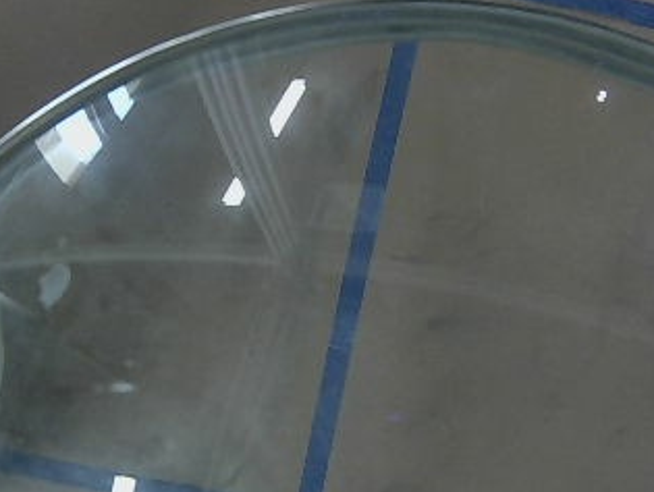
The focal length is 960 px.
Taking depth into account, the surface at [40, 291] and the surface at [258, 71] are 68 mm apart.
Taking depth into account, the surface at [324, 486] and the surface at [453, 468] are 51 mm apart.
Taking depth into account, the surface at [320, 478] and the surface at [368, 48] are 218 mm apart.
